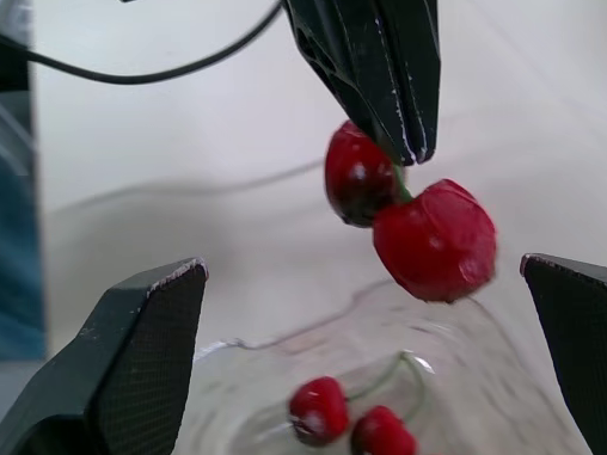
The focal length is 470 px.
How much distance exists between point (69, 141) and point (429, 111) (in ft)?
1.14

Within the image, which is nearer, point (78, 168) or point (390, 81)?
point (390, 81)

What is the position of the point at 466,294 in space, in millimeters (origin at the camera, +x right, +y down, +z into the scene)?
(37, 15, 105)

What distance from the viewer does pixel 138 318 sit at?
2.69 inches

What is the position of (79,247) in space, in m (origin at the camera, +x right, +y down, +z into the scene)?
(-0.148, 0.014, 0.316)

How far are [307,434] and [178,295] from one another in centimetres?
16.5

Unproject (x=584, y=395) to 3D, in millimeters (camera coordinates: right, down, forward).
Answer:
(48, 29, 77)

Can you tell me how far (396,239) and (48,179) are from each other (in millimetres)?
324

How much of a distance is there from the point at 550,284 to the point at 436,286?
0.02 meters

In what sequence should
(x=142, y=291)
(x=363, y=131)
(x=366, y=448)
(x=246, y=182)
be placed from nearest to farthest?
1. (x=142, y=291)
2. (x=363, y=131)
3. (x=366, y=448)
4. (x=246, y=182)

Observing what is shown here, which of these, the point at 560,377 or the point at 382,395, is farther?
the point at 382,395

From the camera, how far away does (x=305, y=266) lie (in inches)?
11.22

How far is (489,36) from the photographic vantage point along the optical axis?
38.7 centimetres

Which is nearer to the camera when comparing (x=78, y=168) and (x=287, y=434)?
(x=287, y=434)

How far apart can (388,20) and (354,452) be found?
0.633 ft

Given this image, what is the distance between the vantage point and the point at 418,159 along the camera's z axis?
0.09 metres

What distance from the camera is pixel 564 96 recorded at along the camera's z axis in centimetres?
34.3

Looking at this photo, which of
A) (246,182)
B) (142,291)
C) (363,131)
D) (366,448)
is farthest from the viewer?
(246,182)

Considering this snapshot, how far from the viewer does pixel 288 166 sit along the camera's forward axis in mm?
332

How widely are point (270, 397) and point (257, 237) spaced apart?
0.329 feet

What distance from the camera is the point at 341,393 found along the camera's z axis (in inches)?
8.93

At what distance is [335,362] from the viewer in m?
0.25

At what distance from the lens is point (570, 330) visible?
82 millimetres
